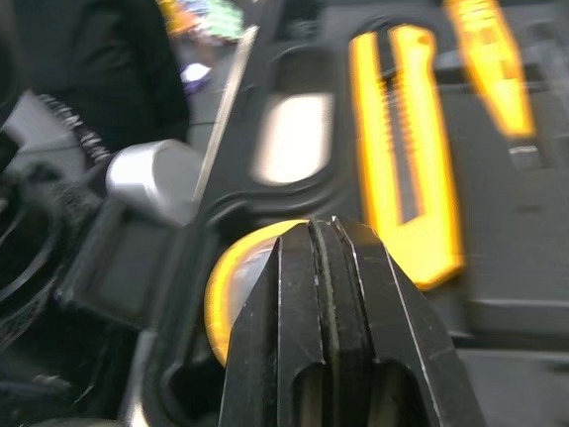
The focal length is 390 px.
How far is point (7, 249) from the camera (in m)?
0.190
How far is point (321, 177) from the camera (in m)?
0.142
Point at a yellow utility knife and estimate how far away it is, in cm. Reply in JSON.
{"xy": [410, 198], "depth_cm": 12.8}
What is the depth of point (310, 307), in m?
0.063
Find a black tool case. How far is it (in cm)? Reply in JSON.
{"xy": [528, 312], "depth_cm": 10.6}
